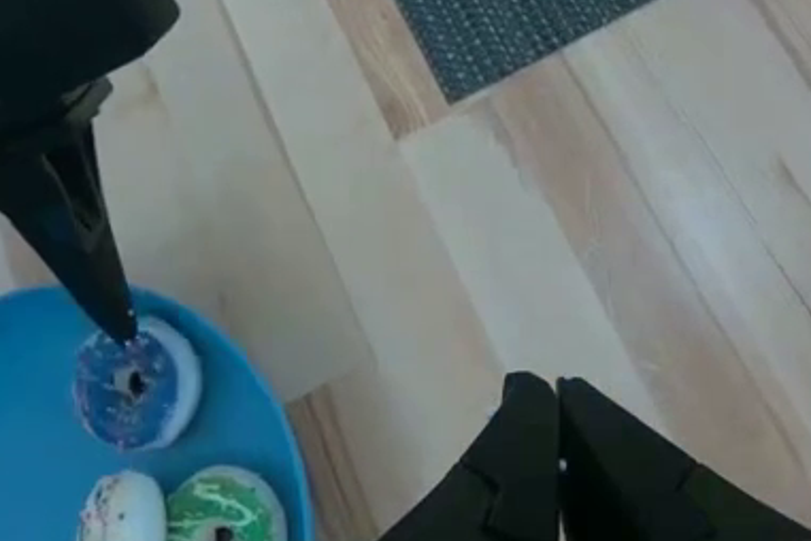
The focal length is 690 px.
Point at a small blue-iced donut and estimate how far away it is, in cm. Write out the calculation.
Pixel: (137, 378)
Edges: (75, 407), (199, 368)
Size in the image = √((199 − 75)² + (407 − 368)²) = 130 px
True size ≈ 5.1 cm
Depth = focal length × true size ÷ size in the image = 690 × 5.1 ÷ 130 = 27.1 cm
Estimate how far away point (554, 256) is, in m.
0.269
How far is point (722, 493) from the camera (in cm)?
6.8
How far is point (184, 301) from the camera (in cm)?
28.7
